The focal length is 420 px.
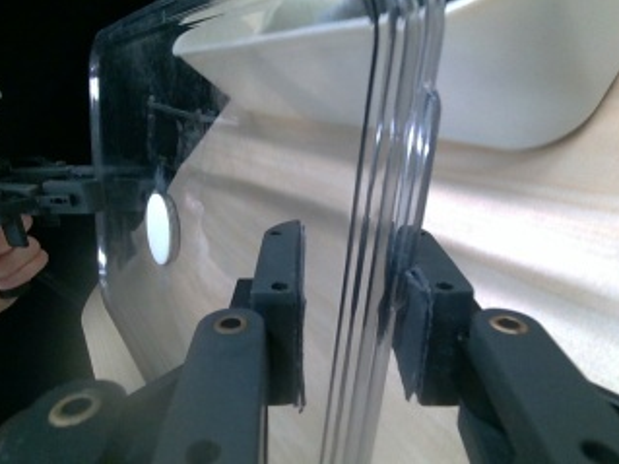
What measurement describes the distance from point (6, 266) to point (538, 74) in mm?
374

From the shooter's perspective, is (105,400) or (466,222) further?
(466,222)

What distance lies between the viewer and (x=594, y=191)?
0.470ft

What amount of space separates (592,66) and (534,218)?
0.178ft

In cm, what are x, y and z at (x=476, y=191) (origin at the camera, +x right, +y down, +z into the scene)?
(6.8, -1.7, 17.3)

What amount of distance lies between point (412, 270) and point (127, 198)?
0.260m

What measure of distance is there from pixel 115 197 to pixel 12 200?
0.065 meters

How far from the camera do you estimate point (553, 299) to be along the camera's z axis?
134mm

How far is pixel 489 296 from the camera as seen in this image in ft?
0.485

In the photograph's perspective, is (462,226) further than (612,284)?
Yes

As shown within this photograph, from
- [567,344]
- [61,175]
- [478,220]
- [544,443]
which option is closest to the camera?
[544,443]

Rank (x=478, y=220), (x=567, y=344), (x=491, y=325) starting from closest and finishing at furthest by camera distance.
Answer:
(x=491, y=325) → (x=567, y=344) → (x=478, y=220)

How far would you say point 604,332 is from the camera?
122mm

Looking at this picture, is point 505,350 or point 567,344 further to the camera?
point 567,344

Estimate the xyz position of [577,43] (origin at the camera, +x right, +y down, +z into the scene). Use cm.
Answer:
(8.4, -5.9, 13.2)

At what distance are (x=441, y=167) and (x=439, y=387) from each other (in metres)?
0.130

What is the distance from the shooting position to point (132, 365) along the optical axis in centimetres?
27.4

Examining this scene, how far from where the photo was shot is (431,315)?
75 mm

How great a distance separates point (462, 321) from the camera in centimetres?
7.6

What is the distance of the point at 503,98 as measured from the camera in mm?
144

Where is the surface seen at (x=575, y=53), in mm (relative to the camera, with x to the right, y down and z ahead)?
(85, -57, 134)

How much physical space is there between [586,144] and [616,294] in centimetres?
5.9

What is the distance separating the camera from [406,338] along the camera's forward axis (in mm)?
84
